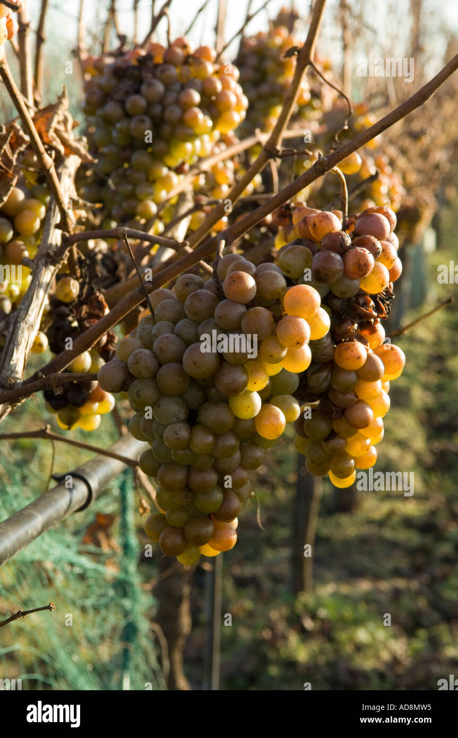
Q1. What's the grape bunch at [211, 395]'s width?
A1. Looks like 0.098 m.

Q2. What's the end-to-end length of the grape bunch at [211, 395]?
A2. 0.150 m.

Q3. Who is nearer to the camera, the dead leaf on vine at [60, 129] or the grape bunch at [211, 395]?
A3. Should be the grape bunch.

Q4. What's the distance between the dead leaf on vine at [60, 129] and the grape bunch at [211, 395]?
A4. Approximately 0.191 m.

